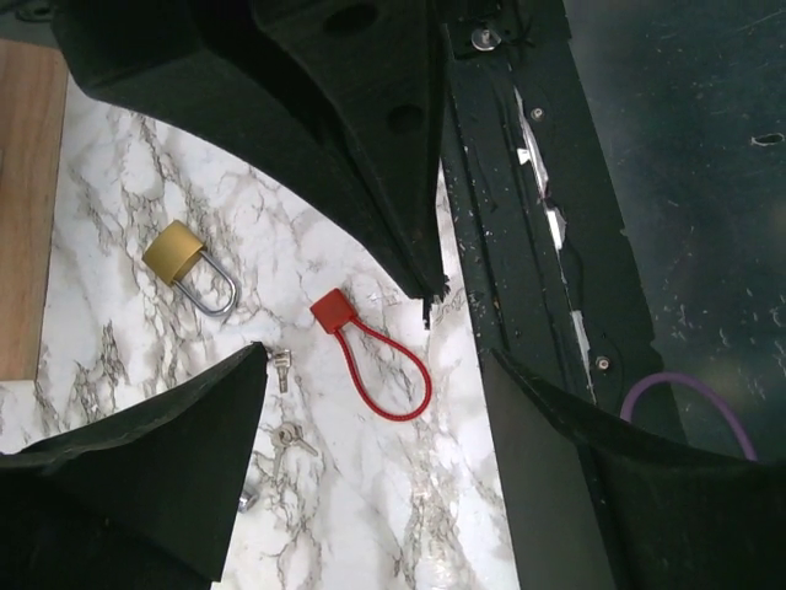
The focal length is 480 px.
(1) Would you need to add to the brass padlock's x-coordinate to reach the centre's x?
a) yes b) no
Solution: a) yes
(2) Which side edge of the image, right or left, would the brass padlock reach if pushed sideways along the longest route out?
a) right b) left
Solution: a) right
